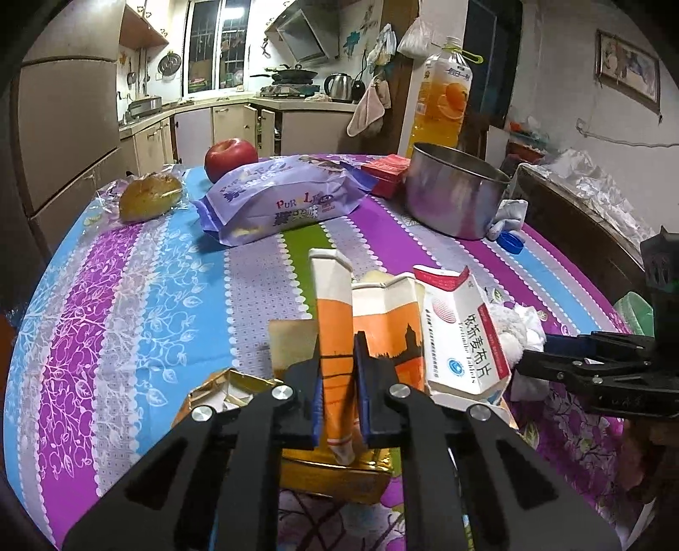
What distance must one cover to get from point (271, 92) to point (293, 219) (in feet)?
6.308

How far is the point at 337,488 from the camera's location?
8.9 cm

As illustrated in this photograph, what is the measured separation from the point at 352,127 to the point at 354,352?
1.438 meters

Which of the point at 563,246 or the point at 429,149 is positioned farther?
the point at 563,246

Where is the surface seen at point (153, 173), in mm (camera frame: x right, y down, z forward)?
(-257, -146, 263)

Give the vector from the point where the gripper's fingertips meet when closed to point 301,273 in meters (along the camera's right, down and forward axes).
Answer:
(-0.034, -0.040, 0.086)

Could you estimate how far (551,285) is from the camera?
258 mm

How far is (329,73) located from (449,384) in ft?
7.449

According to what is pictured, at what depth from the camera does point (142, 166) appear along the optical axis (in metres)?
1.025

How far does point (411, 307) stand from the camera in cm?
12.9

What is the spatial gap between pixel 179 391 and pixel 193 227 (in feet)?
0.629

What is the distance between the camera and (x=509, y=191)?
1.124m

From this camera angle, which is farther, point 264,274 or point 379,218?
point 379,218

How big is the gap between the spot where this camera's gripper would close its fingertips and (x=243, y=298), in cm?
9.6

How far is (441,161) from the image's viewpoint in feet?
0.834

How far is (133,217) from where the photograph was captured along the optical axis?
246 mm

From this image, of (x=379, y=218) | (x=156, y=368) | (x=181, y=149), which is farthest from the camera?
(x=181, y=149)

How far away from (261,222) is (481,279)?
22.8 cm

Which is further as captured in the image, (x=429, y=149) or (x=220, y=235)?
(x=429, y=149)

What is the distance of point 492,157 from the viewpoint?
162.5cm

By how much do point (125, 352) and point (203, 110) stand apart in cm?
281.7

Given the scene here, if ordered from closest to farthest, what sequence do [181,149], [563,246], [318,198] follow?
[318,198]
[563,246]
[181,149]

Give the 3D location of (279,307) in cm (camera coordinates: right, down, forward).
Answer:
(-4.6, 2.0, 18.7)

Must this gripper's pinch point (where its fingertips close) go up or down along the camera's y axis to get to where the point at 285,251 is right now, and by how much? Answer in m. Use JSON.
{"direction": "up", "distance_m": 0.061}

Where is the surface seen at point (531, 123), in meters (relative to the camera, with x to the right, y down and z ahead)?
(1.434, -1.187, 1.298)

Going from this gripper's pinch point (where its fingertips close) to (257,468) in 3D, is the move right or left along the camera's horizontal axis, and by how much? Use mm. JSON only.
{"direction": "left", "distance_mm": 19}

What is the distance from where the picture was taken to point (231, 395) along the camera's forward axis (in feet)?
0.358
